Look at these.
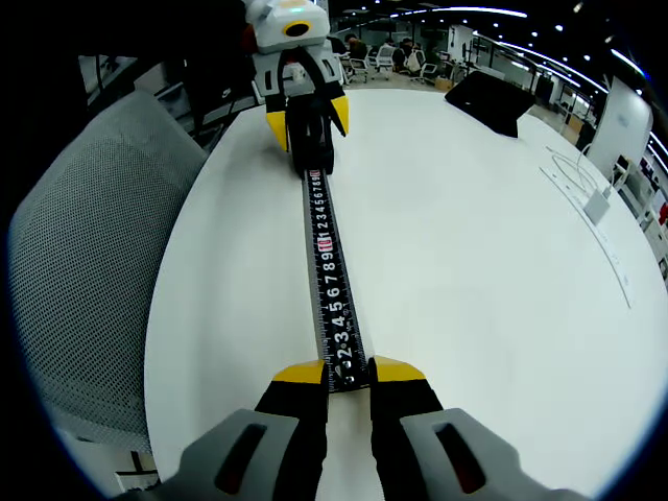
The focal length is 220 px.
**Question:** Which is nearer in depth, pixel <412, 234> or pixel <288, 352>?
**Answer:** pixel <288, 352>

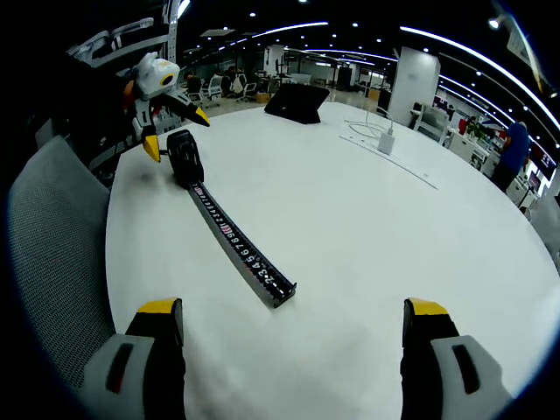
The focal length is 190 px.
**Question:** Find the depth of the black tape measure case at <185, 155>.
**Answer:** 0.245 metres

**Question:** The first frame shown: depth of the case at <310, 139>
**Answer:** 0.198 metres

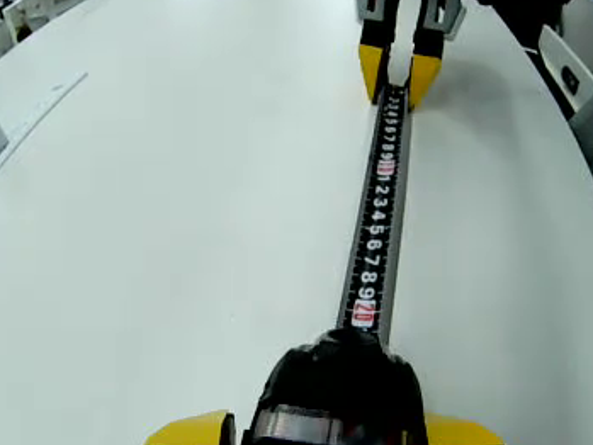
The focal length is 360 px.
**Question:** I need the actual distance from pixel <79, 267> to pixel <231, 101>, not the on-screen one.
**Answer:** 0.188 metres

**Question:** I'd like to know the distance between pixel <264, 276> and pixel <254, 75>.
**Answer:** 0.228 metres

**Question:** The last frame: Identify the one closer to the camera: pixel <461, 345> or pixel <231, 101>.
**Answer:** pixel <461, 345>

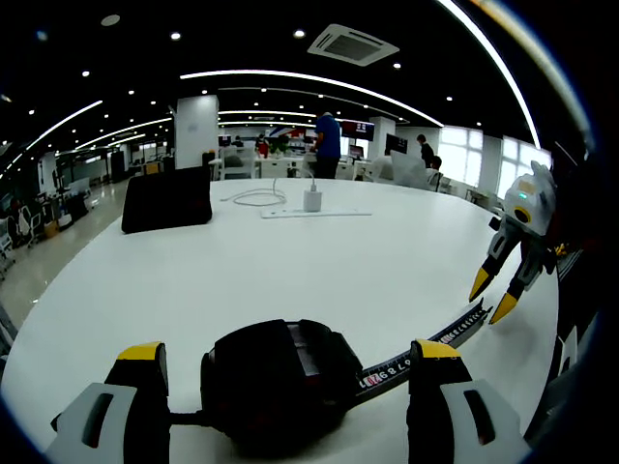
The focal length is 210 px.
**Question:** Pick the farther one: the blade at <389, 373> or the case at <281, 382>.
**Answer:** the blade

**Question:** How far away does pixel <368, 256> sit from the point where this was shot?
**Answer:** 0.327 metres

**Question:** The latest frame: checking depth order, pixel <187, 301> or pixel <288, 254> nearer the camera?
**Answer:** pixel <187, 301>

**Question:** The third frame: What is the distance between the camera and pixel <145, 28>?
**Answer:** 0.508 metres

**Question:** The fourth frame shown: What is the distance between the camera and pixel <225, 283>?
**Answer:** 0.242 metres

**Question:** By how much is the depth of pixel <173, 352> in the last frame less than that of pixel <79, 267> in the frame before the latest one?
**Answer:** 0.065 metres

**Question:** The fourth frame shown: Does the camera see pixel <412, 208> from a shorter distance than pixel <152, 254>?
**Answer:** no

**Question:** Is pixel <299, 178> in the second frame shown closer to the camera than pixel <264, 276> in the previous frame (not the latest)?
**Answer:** no

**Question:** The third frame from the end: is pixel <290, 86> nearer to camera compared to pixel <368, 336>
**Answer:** no

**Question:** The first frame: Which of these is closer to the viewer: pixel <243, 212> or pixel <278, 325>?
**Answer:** pixel <278, 325>

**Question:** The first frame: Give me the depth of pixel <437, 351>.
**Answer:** 0.124 metres

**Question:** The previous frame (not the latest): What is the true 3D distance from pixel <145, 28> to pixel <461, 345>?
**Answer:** 0.622 metres

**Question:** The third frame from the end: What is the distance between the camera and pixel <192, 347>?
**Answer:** 0.116 metres

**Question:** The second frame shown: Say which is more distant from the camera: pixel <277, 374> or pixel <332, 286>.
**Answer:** pixel <332, 286>

